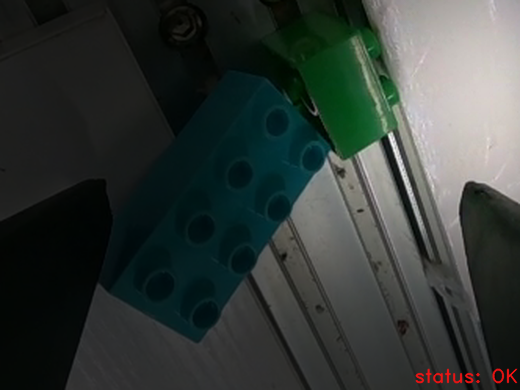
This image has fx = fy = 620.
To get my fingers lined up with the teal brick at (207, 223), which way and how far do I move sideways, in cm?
1.8 to the left
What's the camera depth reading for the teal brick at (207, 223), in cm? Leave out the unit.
15.0
